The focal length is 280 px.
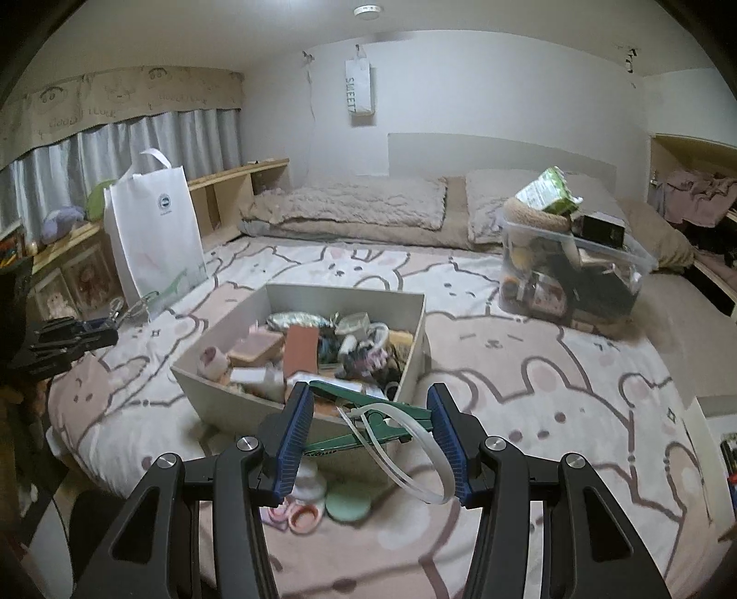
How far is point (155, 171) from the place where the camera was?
0.49 m

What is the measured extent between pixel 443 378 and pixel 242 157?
1.69 metres

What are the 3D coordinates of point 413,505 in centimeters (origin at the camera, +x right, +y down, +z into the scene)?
(4.7, 20.7, 26.0)

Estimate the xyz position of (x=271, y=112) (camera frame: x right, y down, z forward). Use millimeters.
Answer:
(-556, -1136, 1203)

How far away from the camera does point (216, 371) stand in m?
0.36

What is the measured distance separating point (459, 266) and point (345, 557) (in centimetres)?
72.5

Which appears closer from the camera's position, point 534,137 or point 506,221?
point 506,221

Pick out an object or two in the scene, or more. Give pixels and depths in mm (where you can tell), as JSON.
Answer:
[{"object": "bed", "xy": [530, 369], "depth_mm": 430}, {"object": "clear bin", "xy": [521, 277]}, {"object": "white bag", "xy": [152, 235], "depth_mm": 540}, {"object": "open grey box", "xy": [240, 406], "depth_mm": 284}, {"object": "green clip", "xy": [374, 420], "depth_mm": 112}]

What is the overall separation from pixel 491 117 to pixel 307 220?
953 millimetres

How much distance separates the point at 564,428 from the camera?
0.31 metres

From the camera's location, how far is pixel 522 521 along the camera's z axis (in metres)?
0.04

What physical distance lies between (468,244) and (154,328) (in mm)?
975

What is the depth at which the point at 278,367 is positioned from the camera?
376 millimetres

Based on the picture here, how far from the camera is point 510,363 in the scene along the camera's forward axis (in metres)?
0.45

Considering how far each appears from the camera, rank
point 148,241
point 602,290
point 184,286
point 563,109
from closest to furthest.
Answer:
point 602,290
point 148,241
point 184,286
point 563,109

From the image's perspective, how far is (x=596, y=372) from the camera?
1.276ft

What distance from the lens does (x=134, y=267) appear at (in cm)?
51.5

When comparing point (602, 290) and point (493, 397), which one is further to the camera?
point (602, 290)
